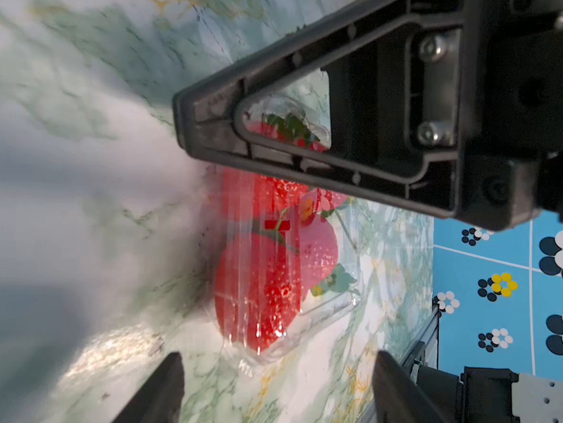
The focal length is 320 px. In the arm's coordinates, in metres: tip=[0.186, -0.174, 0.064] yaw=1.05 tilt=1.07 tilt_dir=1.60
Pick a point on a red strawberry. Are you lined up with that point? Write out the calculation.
Red strawberry: at (259, 291)
Going straight down, the gripper lands at: (161, 329)
Gap right in the image: about 0.023 m
Gap up in the image: about 0.012 m
Image right, in the arm's axes = (cos(yaw), sin(yaw)) = (cos(1.05), sin(1.05)) = (0.498, 0.867)
Image up, in the arm's axes = (-sin(yaw), cos(yaw)) = (-0.867, 0.498)
Move = gap right * image right + gap up * image up = 0.023 * (0.498, 0.867) + 0.012 * (-0.867, 0.498) = (0.001, 0.026) m
Goal = tip + move = (0.186, -0.174) + (0.001, 0.026) = (0.187, -0.148) m
Length of the move = sqrt(0.001^2 + 0.026^2) = 0.026 m
Lined up (within 0.02 m)? 0.026 >= 0.02, so no
